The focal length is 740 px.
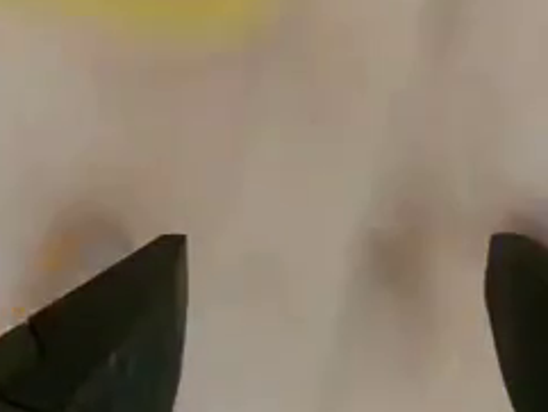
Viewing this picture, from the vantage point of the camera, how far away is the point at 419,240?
261 mm

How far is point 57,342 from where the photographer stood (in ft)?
0.234

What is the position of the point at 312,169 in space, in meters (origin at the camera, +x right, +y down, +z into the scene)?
(0.013, -0.013, 0.248)

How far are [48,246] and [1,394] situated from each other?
0.631ft

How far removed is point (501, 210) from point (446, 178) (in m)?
0.024

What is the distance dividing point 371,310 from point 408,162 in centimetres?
5.6

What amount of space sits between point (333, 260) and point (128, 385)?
0.612 feet

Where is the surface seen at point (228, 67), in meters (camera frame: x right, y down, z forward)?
(-0.015, -0.045, 0.233)

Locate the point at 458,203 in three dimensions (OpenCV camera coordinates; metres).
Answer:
(0.063, -0.001, 0.258)

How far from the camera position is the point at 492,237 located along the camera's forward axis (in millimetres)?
264

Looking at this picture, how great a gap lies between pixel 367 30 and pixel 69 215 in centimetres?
11.5

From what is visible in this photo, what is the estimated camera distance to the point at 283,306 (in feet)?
0.865

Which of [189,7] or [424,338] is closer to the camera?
[189,7]

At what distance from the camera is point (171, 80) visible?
23.2 cm

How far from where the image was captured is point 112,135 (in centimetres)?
23.6

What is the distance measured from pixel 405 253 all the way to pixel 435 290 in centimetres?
1.9

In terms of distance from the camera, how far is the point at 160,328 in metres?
0.089

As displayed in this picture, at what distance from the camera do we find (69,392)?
0.207 ft

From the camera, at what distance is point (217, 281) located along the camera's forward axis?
0.258 meters

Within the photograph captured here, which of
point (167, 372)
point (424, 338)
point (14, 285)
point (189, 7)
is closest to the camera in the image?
point (167, 372)

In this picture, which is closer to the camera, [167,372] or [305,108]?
[167,372]

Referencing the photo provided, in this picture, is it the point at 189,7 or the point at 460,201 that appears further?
the point at 460,201

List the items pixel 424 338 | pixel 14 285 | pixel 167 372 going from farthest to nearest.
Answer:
pixel 424 338 > pixel 14 285 > pixel 167 372
